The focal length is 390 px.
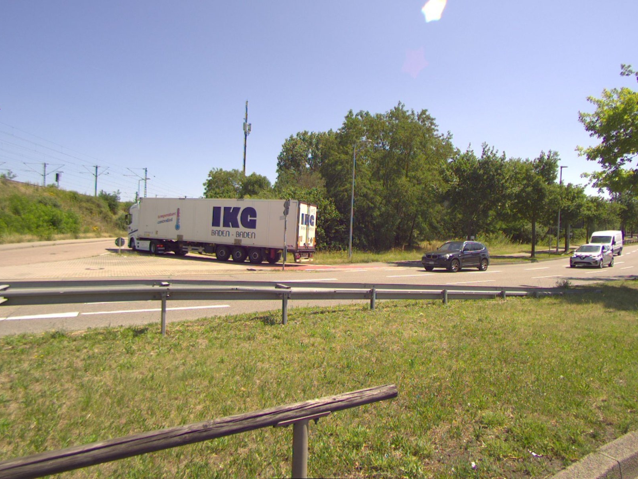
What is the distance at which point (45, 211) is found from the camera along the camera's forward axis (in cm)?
4000

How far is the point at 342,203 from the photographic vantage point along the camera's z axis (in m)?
36.8

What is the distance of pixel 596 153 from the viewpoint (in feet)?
41.3

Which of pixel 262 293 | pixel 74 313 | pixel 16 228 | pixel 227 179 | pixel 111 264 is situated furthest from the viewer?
pixel 227 179

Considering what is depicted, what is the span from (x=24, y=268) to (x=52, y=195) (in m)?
36.4

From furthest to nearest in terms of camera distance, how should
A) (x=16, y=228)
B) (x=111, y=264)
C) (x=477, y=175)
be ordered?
(x=16, y=228) > (x=477, y=175) > (x=111, y=264)

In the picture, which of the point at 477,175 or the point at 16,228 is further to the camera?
the point at 16,228

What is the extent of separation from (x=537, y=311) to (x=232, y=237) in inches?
793

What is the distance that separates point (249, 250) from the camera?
1000 inches

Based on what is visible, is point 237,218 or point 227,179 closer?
point 237,218

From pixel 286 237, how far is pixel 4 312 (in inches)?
671

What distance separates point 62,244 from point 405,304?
102 ft

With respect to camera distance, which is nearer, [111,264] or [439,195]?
[111,264]

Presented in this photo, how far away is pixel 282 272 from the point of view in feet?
57.2

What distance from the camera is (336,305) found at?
8.16 meters

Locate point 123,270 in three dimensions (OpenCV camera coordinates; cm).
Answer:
(-821, 126, 1634)

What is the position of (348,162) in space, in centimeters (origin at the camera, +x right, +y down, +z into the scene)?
(273, -695, 3711)

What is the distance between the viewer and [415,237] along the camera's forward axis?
137ft

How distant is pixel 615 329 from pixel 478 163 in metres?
22.6

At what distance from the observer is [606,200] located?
6086 centimetres

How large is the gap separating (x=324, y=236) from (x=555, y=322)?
2708cm

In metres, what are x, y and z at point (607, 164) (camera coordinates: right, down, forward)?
(9.62, -2.41, 13.31)

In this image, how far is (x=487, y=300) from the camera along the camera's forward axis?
29.9 ft
